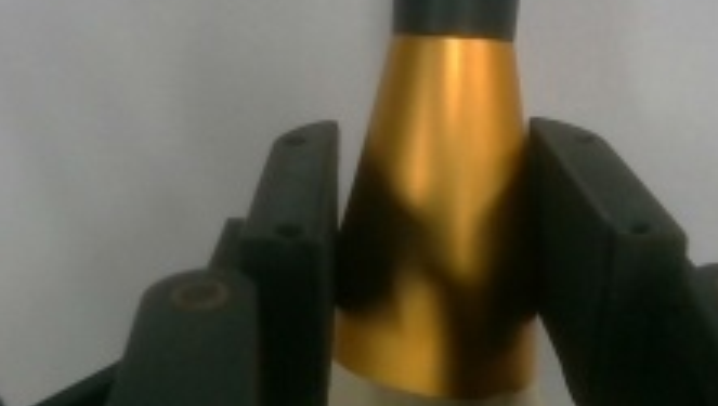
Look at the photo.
### What distance separates pixel <420, 102> from pixel <79, 365>? Give it in centimetres. No need to be exact. Leave out the unit.
11

### What distance separates pixel <394, 144> from pixel <92, 199>? Give it in centimetres. No need to be exact. Leave out the unit.
9

### What distance separates pixel <511, 254> from pixel <436, 99>? Give it in centimetres. No need to be exact. Leave out the unit.
2

